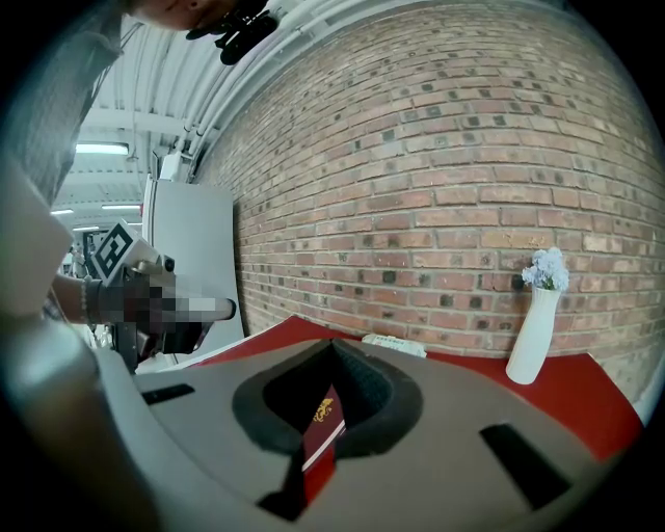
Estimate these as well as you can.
[request] How far is the spot at column 295, row 144 from where the picture was taken, in centimeters? Answer in JSON.
[reply] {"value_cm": 64.6}
[request] From the camera, how far is the spot at column 270, row 274, in centimeters? Answer in JSON.
[reply] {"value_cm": 83.2}
[request] what is distance between the spot at column 295, row 144 and the spot at column 336, row 195
Report lengths in centimeters. Answer in JSON.
[reply] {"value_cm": 38.8}
[request] need distance the spot at column 375, row 306 to the spot at column 322, row 229
Report lengths in centimeters. Answer in JSON.
[reply] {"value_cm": 34.6}
[request] In this picture, how far from the camera is the spot at column 322, row 229, in centimeters? Answer in JSON.
[reply] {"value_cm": 60.3}
[request] From the camera, how far is the spot at column 347, row 320, in centimeters? Answer in JSON.
[reply] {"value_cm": 57.8}
[request] Let me know the depth of the spot at column 375, row 306. Report lengths in centimeters. Answer in JSON.
[reply] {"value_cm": 50.9}
[request] How much is the distance from the spot at column 297, row 163 to the spot at column 270, row 274, in centimeters? Answer in JSON.
[reply] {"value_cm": 58.6}
